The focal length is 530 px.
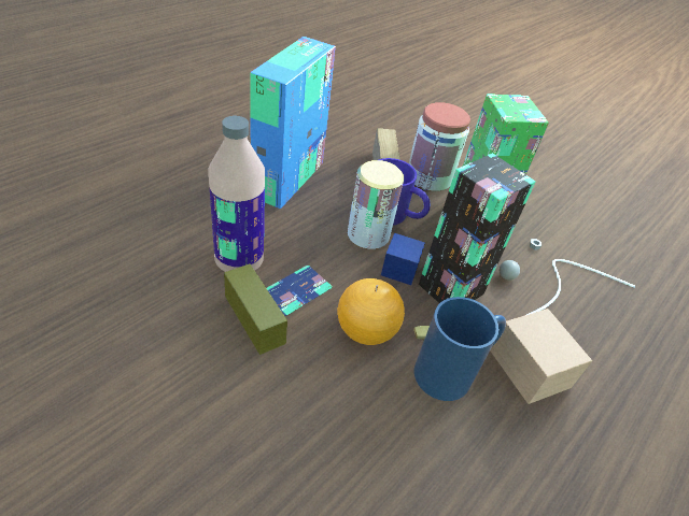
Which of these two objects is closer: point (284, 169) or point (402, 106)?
point (284, 169)

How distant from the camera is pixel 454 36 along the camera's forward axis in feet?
4.754

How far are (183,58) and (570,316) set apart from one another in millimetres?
949

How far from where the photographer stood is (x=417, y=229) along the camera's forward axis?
2.798ft

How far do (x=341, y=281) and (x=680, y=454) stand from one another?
1.520 ft

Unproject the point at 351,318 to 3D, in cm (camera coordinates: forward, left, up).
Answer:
(63.6, -0.8, -7.3)

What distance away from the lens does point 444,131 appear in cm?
84.4

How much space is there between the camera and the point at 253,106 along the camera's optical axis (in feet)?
2.442

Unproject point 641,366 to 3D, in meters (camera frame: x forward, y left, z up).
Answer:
(0.709, -0.396, -0.144)

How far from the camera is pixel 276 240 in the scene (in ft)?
2.612

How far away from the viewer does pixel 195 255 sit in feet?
2.476

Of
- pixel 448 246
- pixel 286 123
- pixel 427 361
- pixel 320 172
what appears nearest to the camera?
pixel 427 361

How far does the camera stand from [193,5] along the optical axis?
138.1 cm

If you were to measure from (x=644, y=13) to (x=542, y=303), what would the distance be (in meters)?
1.538

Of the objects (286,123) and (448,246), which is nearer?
(448,246)

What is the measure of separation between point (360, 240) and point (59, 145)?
1.771 ft

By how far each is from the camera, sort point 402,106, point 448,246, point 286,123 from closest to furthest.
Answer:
point 448,246 < point 286,123 < point 402,106

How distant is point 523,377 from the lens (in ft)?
2.106

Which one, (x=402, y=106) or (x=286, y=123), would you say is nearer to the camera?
(x=286, y=123)

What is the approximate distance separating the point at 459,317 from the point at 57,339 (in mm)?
478

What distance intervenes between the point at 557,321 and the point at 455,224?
177mm

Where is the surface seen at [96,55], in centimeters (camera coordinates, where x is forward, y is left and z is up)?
(113.3, 53.0, 43.3)

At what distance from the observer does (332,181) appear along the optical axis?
917 millimetres
